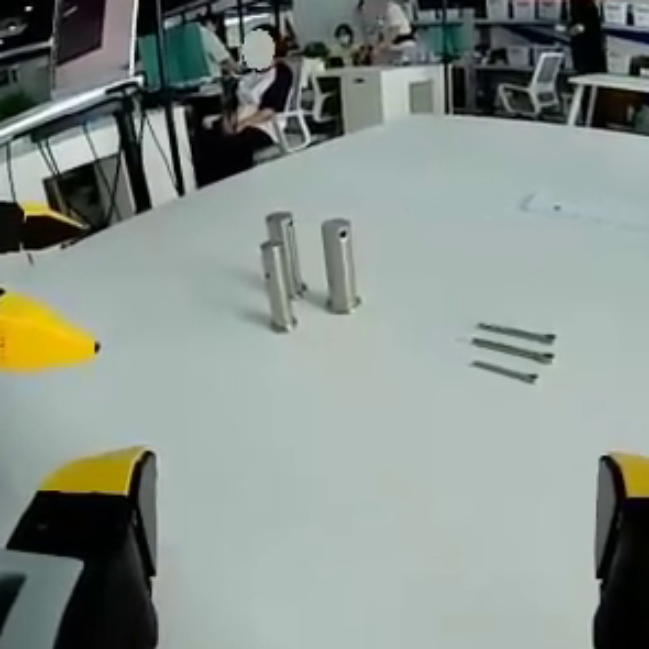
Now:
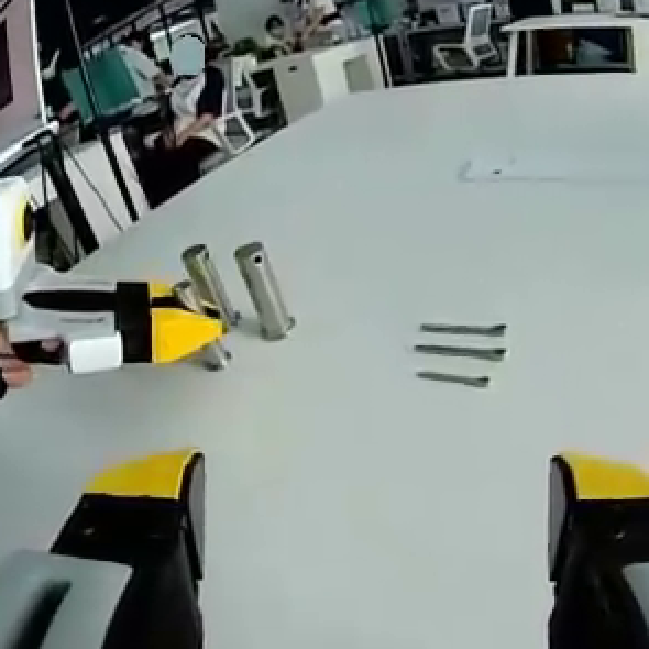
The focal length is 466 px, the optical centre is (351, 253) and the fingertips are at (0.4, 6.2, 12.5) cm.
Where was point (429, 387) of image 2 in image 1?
[482, 376]
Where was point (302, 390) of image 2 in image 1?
[365, 360]
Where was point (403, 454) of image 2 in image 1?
[455, 428]
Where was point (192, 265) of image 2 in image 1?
[276, 228]
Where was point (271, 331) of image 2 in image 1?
[337, 305]
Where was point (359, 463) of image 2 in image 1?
[414, 430]
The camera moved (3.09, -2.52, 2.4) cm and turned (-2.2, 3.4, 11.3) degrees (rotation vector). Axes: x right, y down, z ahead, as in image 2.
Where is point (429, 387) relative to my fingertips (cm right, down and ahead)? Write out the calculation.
In image 1: (482, 376)
Lens distortion: small
Corrected for the turn = (482, 376) rotated by (2.2, -3.4, -11.3) degrees = (471, 331)
Shift in y = 331 - 387 = -56 px
Pixels from centre = 331 - 253 = 78 px
Depth = (focal length × move down - pixels from centre × move ahead) / shift = (466 × (-2.52) - 78 × 2.4) / (-56) = (-1174.32 - 187.2) / (-56) = -1361.52 / (-56) = 24.3 cm
Right of the camera ≈ 4.2 cm
Down from the camera ≈ 7.3 cm
Offset = (right, down, depth) - fingertips = (4.2, 7.3, 24.3) - (0.4, 6.2, 12.5) = (3.8, 1.1, 11.8) cm
Is that point where the fingertips would close? no
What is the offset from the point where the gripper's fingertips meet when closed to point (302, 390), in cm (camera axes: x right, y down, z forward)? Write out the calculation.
In image 1: (365, 360)
Lens distortion: small
Corrected for the turn = (365, 360) rotated by (2.2, -3.4, -11.3) degrees = (356, 339)
Shift in x = 356 - 302 = 54 px
Pixels from centre = 356 - 351 = 5 px
Depth = (focal length × move right - pixels from centre × move ahead) / shift = (466 × 3.09 - 5 × 2.4) / 54 = (1439.94 - 12) / 54 = 1427.94 / 54 = 26.4 cm
Right of the camera ≈ -2.9 cm
Down from the camera ≈ 8.1 cm
Offset = (right, down, depth) - fingertips = (-2.9, 8.1, 26.4) - (0.4, 6.2, 12.5) = (-3.3, 1.9, 13.9) cm
Is that point where the fingertips would close? no
